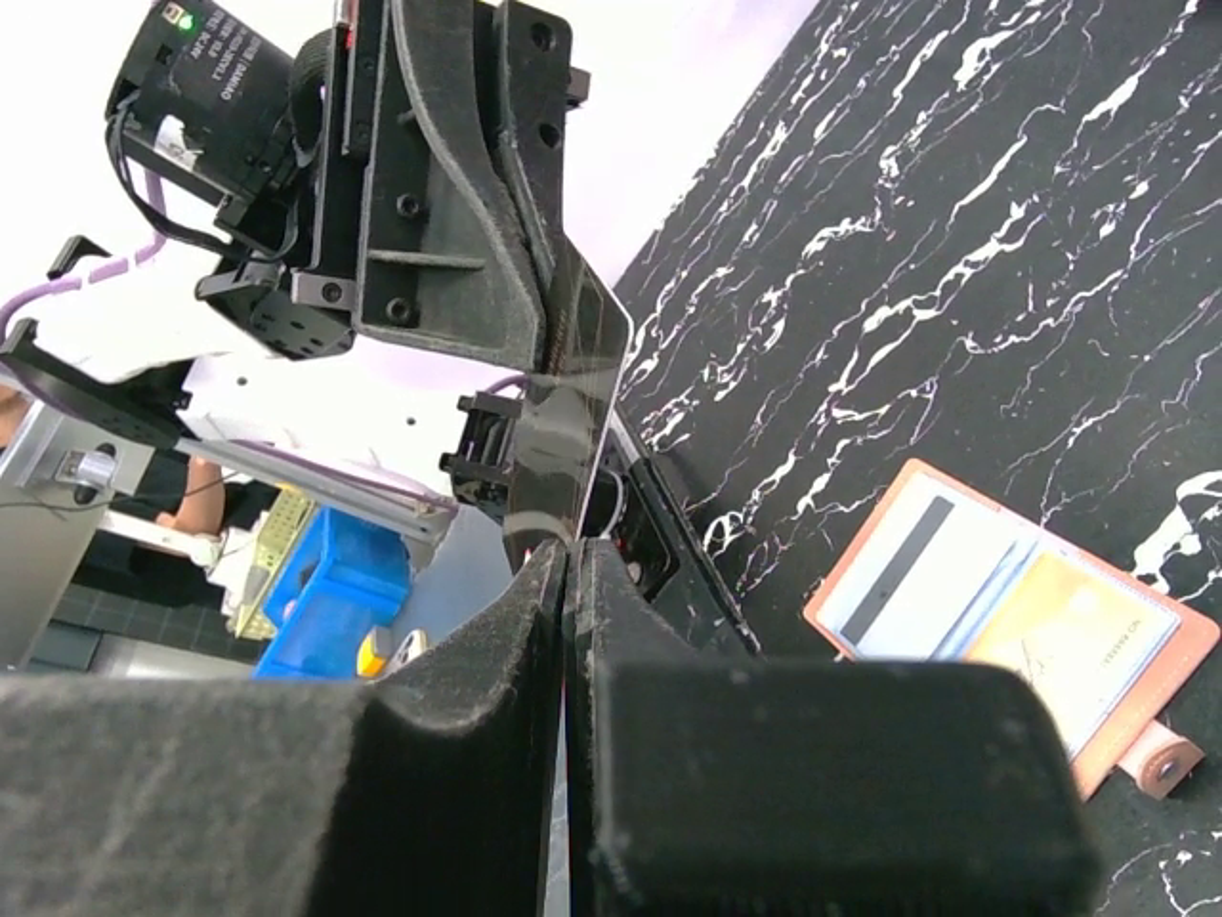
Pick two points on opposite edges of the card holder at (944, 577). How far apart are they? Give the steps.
Real size ≈ 15.8 cm
Opposite edges: (854, 538), (1157, 713)
Apparent size = √((1157 − 854)² + (713 − 538)²) = 350 px
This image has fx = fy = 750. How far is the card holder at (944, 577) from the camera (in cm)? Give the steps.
Depth = focal length × real size ÷ apparent size = 750 × 15.8 ÷ 350 = 33.9 cm
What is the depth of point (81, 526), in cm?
94.3
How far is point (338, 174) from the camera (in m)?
0.221
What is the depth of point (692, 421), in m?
0.581
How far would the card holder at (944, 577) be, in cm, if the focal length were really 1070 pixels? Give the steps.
Depth = focal length × real size ÷ apparent size = 1070 × 15.8 ÷ 350 = 48.3 cm
